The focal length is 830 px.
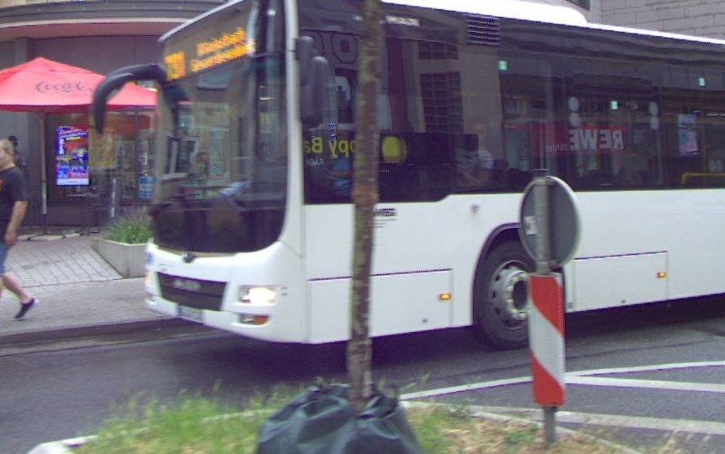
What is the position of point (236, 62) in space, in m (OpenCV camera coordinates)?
(-1.15, -1.43, 7.34)

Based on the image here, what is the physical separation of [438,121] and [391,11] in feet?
11.7

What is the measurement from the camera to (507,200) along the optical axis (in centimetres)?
757

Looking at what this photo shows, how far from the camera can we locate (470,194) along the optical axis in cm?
730

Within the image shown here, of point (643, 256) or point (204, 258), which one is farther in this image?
point (643, 256)

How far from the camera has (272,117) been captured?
29.2 feet

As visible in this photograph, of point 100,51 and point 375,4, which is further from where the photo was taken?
point 100,51

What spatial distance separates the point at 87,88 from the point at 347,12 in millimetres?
10469

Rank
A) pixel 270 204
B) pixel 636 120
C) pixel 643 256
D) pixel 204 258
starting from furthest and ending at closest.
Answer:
pixel 636 120 > pixel 643 256 > pixel 204 258 > pixel 270 204

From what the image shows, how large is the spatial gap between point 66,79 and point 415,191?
26.7 ft

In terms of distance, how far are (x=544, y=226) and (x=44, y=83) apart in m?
10.4

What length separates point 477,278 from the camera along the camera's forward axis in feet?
24.2

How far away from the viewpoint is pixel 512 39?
7.70 meters

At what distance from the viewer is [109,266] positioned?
39.3ft

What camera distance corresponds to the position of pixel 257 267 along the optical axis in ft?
21.8

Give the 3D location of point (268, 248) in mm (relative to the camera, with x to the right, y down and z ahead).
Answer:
(-754, 162, 6553)

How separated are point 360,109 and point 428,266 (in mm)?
3607

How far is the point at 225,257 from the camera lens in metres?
7.08

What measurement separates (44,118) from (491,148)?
481 inches

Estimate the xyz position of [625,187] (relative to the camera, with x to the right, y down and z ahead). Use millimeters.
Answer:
(2559, -397, 8586)

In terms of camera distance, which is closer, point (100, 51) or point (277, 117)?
point (277, 117)

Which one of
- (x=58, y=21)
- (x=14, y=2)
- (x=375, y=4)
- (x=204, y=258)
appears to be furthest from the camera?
(x=14, y=2)

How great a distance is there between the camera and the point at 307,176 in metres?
6.34
